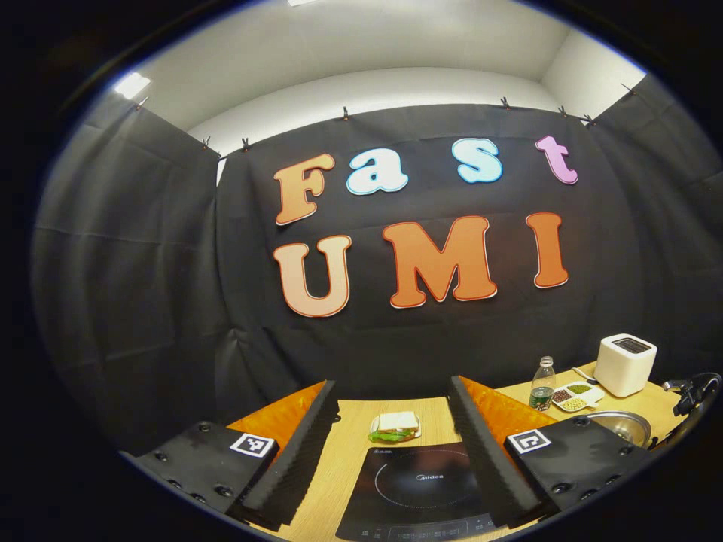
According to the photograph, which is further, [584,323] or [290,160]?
[290,160]

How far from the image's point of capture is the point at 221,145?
1.231 meters

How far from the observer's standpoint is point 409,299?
68.7 centimetres

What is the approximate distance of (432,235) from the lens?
684 mm

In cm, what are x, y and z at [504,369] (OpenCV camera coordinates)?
(44.8, 35.9, 59.6)

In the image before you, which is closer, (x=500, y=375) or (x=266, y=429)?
(x=266, y=429)

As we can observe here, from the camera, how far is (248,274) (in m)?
0.833

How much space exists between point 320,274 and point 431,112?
2.805 ft

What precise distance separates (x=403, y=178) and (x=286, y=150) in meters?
0.567

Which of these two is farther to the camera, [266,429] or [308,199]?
[308,199]

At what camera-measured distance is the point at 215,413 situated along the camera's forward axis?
1.702 feet

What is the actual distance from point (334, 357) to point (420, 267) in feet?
1.433

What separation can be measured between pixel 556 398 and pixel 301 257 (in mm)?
955

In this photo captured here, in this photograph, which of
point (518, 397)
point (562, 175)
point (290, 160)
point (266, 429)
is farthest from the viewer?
point (290, 160)

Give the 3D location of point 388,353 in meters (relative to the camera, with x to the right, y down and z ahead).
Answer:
(0.079, 0.292, 0.698)

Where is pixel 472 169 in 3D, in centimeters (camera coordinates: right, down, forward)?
(36.2, -38.8, 66.6)

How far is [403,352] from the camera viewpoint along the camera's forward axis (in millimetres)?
686

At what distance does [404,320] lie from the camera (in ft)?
2.262

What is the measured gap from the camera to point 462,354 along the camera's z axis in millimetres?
637

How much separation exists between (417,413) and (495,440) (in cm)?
64.1

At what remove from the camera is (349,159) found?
2.629 ft

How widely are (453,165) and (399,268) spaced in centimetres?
44.2

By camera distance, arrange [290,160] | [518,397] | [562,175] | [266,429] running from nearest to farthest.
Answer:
[266,429] → [518,397] → [562,175] → [290,160]
